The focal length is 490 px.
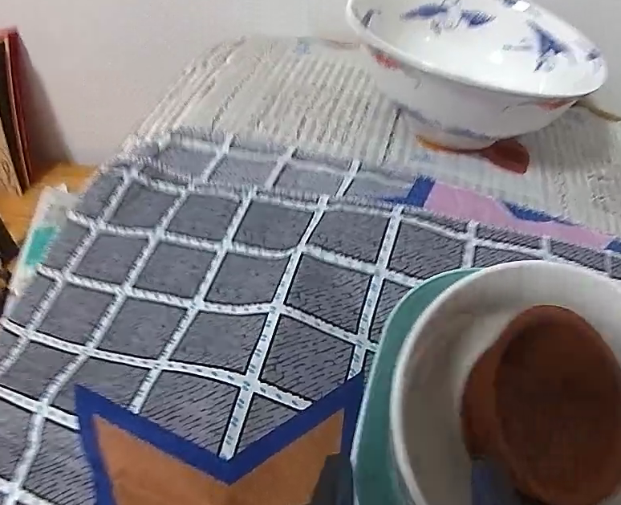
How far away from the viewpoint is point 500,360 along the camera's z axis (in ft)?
0.467

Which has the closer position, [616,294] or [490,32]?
[616,294]

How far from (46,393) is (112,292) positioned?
0.067m

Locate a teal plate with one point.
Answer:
(387,492)

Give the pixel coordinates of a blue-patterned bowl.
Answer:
(477, 43)

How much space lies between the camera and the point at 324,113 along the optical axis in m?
0.354

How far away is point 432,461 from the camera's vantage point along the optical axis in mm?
135

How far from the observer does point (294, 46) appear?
1.391ft

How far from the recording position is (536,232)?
265 millimetres

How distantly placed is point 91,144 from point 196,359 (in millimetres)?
492

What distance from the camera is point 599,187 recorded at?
12.53 inches

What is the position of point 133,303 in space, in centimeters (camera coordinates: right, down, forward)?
(-9.0, 2.2, 23.8)

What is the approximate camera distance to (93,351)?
21.7cm

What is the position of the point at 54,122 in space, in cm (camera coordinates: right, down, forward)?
(-34.1, -18.2, 57.7)

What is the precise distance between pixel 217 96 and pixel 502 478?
34.0 cm

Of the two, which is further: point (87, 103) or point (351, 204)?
point (87, 103)

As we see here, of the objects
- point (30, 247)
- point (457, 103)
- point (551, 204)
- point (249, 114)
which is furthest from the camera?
point (30, 247)

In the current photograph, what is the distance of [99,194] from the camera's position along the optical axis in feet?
0.946

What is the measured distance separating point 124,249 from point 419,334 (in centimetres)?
18.2

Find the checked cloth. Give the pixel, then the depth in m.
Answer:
[197, 287], 0.244 m

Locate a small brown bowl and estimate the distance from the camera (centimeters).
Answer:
(549, 405), 14.6 centimeters
